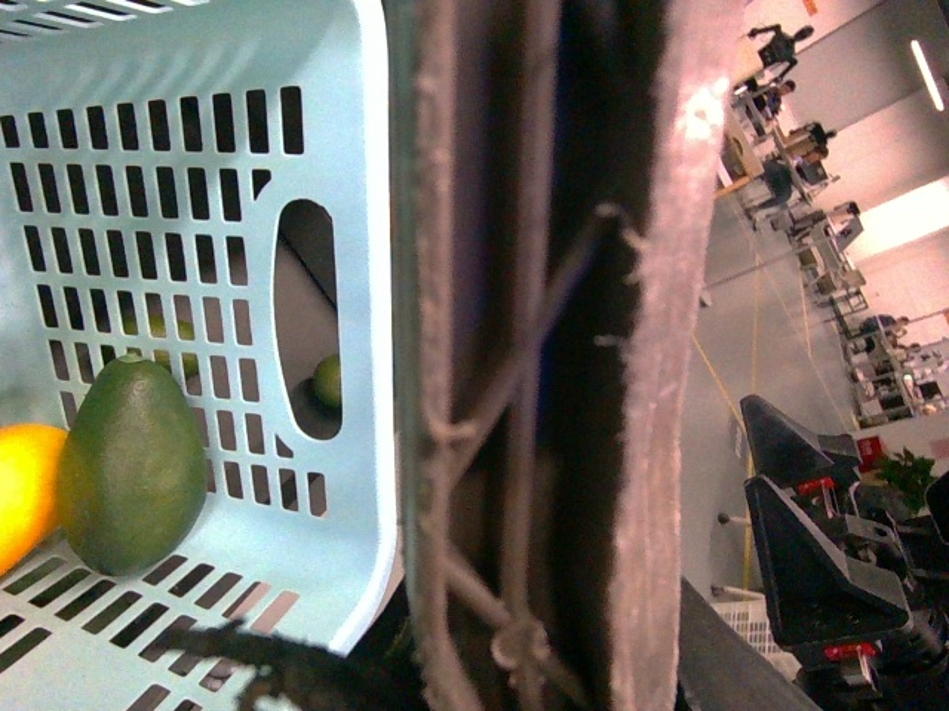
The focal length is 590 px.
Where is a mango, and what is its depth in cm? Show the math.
Position in the image: (22, 491)
Endpoints: (33, 424), (33, 548)
Size in the image = 548 - 424 = 124 px
Actual size ~ 5.6 cm
Depth = focal length * actual size / size in the image = 590 * 5.6 / 124 = 26.6 cm
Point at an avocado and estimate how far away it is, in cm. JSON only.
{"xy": [131, 467], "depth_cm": 25.7}
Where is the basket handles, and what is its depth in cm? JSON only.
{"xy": [368, 282], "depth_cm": 23.8}
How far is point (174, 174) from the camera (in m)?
0.255
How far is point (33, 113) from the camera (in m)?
0.266
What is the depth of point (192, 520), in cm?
27.9
